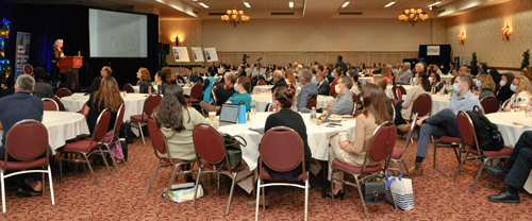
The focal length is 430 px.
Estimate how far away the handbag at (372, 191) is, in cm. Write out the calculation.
Edge pixels: (362, 191), (386, 191)
Real size ≈ 22.0 cm
Size in the image = 386 - 362 = 24 px
Distance from the camera = focal length × real size / size in the image = 430 × 22.0 / 24 = 394.2 cm
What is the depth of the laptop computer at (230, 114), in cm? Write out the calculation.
Edge pixels: (219, 114), (238, 114)
Real size ≈ 21.6 cm
Size in the image = 238 - 219 = 19 px
Distance from the camera = focal length × real size / size in the image = 430 × 21.6 / 19 = 488.8 cm
